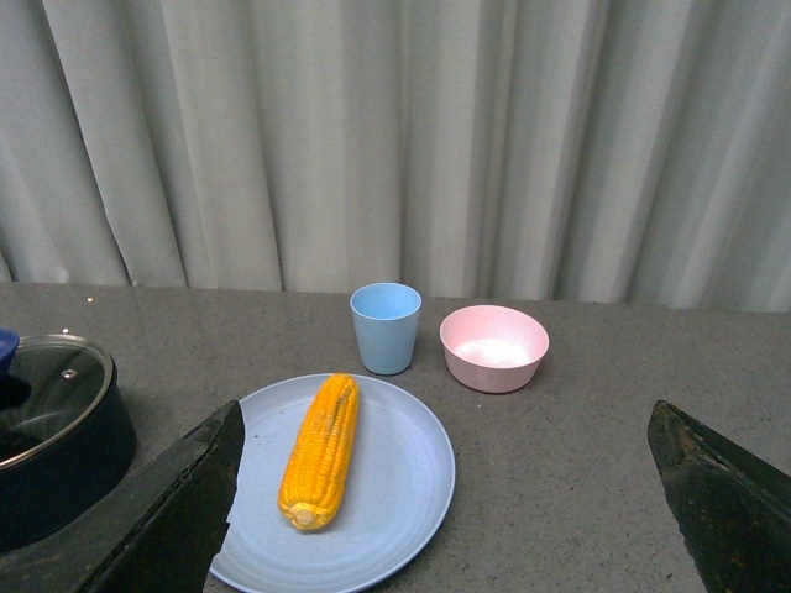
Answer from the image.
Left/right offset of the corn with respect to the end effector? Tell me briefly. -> Around 0.070 m left.
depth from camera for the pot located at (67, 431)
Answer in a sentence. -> Its depth is about 0.362 m.
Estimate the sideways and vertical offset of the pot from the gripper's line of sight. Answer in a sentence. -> Correction is 0.253 m left and 0.195 m down.
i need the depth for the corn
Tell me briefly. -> Somewhere near 0.369 m.
